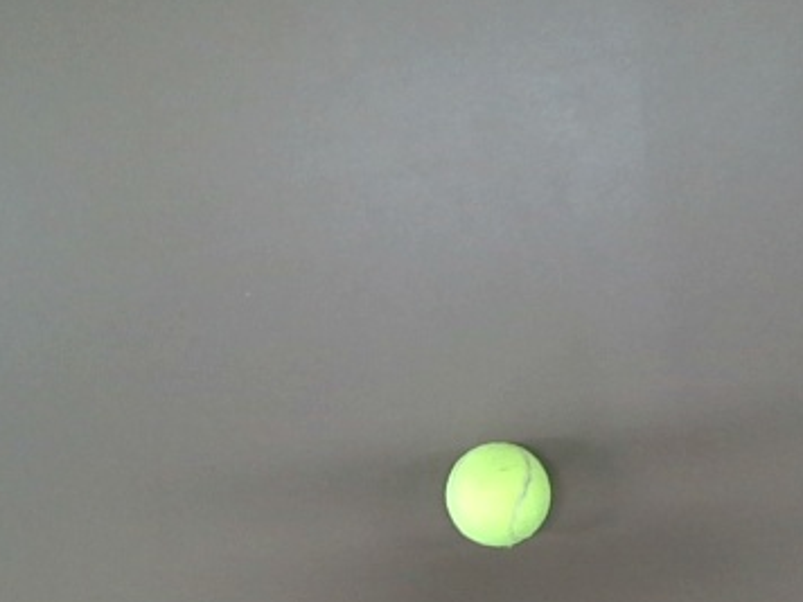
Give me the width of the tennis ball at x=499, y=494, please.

65mm

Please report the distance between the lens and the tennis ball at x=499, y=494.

534mm

